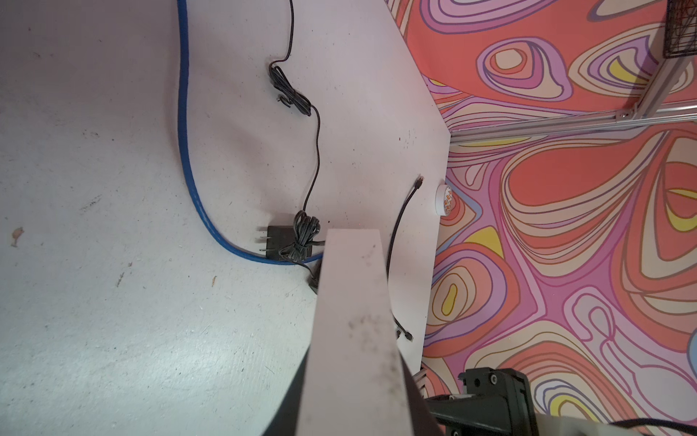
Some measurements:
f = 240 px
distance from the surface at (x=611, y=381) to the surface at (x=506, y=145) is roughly 0.608 m
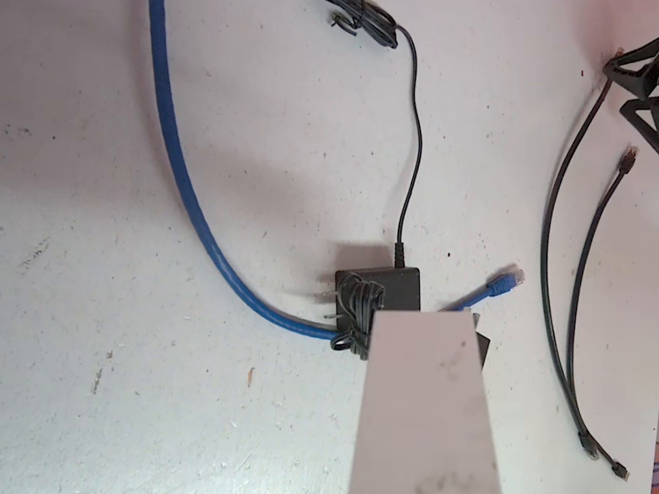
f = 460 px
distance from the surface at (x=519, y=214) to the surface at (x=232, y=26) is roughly 0.268 m
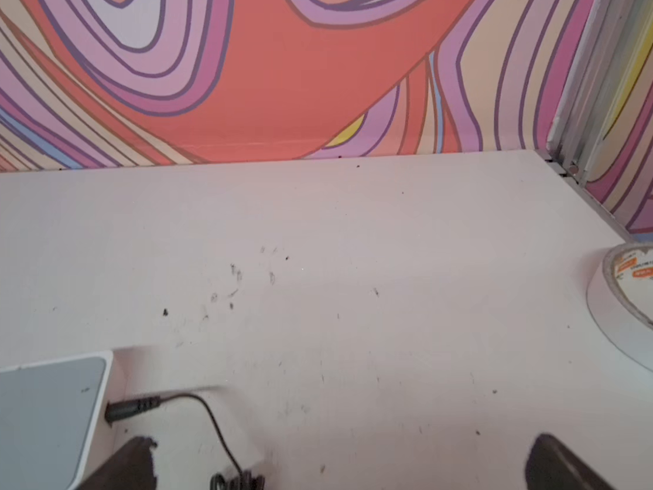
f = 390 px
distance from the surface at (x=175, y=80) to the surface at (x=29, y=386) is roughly 0.292 m
